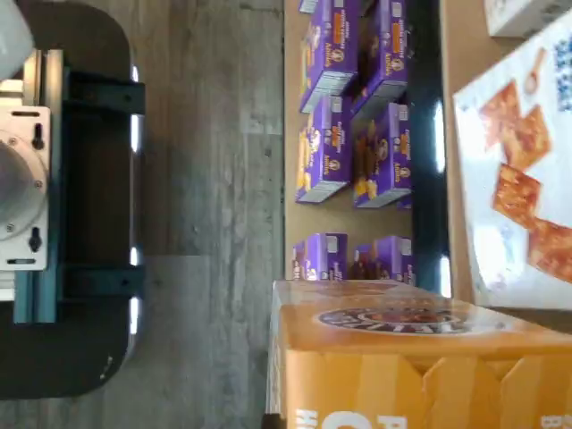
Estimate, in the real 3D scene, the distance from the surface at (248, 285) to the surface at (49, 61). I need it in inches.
roughly 21.5 inches
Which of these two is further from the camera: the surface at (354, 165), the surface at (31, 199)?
the surface at (354, 165)
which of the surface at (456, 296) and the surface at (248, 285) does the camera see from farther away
the surface at (248, 285)
